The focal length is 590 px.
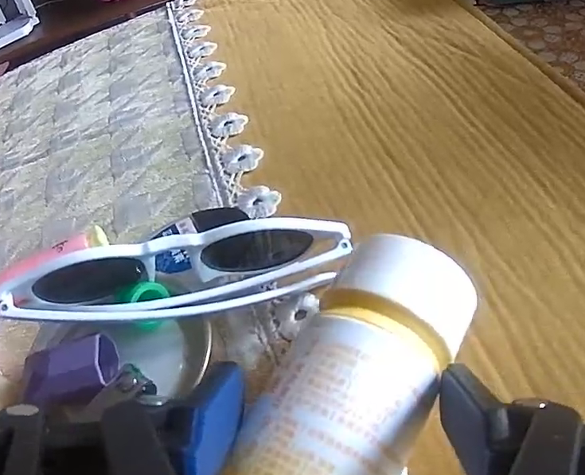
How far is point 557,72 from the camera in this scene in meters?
0.284

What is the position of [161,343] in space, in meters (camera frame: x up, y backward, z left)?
(-0.036, -0.199, 0.045)

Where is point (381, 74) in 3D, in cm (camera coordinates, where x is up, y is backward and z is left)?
(9.1, -31.9, -4.9)

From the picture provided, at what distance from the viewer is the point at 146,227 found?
275mm

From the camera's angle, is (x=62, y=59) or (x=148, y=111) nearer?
(x=148, y=111)

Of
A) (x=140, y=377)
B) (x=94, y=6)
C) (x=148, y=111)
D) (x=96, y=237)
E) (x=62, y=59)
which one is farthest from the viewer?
(x=94, y=6)

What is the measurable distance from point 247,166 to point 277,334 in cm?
10.1

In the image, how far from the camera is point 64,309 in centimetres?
18.9

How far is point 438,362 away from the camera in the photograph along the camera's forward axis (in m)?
0.136

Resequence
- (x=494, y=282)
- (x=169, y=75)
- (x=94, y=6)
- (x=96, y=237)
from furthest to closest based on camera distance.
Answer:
(x=94, y=6), (x=169, y=75), (x=96, y=237), (x=494, y=282)

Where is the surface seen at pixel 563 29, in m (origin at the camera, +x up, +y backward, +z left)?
(0.129, -0.321, -0.164)

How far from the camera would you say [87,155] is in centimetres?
33.4

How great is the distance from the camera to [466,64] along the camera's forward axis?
1.008 ft

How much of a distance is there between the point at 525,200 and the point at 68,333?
0.614 ft

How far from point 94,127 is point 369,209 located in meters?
0.197

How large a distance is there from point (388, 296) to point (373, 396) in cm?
2.5

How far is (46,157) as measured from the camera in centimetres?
34.7

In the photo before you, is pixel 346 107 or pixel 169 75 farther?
pixel 169 75

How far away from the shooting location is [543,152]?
0.247 metres

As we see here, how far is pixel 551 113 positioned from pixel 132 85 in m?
0.264

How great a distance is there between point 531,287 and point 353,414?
0.106 metres

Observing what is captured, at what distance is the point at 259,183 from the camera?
27.6cm

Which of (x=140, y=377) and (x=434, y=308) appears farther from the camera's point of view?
(x=140, y=377)
